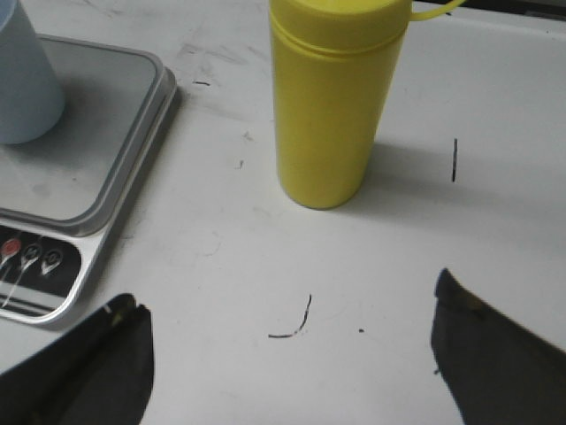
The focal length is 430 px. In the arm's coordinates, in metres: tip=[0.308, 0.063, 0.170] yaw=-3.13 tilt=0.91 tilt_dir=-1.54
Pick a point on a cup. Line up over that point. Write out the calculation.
Cup: pixel (32, 99)
Going straight down, the gripper lands at: (300, 401)
Offset right in the image: about -0.155 m
Offset up in the image: about 0.161 m
Image right, in the arm's axes = (cos(yaw), sin(yaw)) = (cos(-3.13), sin(-3.13)) = (-1.000, -0.012)
Image up, in the arm's axes = (-sin(yaw), cos(yaw)) = (0.012, -1.000)
Move = offset right * image right + offset up * image up = -0.155 * (-1.000, -0.012) + 0.161 * (0.012, -1.000) = (0.157, -0.159) m
Goal = tip + move = (0.308, 0.063) + (0.157, -0.159) = (0.465, -0.096) m
Distance to move = sqrt(0.157^2 + (-0.159)^2) = 0.223 m
Already lined up (within 0.02 m)? 0.223 >= 0.02, so no
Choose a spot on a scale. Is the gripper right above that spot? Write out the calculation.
Scale: pixel (67, 181)
Going straight down, the gripper lands at: (300, 401)
Offset right in the image: about -0.142 m
Offset up in the image: about 0.126 m
Image right, in the arm's axes = (cos(yaw), sin(yaw)) = (cos(-3.13), sin(-3.13)) = (-1.000, -0.012)
Image up, in the arm's axes = (-sin(yaw), cos(yaw)) = (0.012, -1.000)
Move = offset right * image right + offset up * image up = -0.142 * (-1.000, -0.012) + 0.126 * (0.012, -1.000) = (0.144, -0.124) m
Goal = tip + move = (0.308, 0.063) + (0.144, -0.124) = (0.452, -0.061) m
Distance to move = sqrt(0.144^2 + (-0.124)^2) = 0.190 m
Lined up (within 0.02 m)? 0.190 >= 0.02, so no
